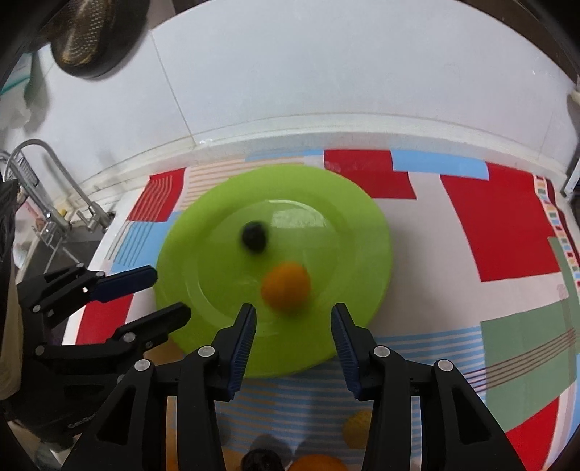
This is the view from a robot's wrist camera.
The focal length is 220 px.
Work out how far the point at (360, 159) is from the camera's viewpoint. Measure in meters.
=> 0.248
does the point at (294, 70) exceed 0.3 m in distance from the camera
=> no
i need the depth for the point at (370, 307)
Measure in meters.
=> 0.143
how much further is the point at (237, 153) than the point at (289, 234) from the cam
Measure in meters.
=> 0.072
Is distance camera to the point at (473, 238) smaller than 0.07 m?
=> no
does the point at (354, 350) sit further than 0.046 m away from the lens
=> yes
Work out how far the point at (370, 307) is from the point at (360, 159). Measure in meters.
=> 0.185
